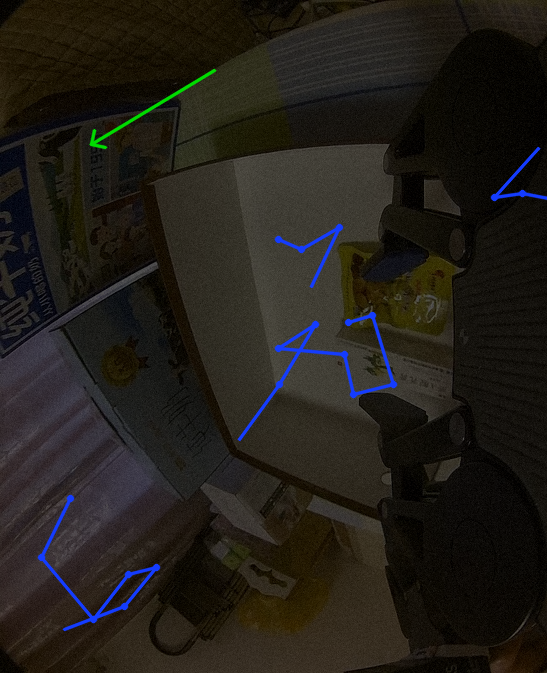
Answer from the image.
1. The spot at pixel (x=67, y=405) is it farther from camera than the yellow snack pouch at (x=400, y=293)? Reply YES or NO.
YES
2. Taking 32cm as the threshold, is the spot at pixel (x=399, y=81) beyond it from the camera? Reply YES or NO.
NO
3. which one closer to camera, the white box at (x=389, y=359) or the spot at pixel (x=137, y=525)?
The white box at (x=389, y=359)
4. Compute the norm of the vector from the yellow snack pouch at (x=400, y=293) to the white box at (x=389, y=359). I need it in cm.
6.5cm
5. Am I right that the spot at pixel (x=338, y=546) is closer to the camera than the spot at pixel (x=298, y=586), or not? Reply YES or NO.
NO
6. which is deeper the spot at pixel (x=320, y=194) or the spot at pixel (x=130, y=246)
The spot at pixel (x=130, y=246)
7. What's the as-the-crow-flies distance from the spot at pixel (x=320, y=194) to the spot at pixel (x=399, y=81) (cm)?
12.8cm
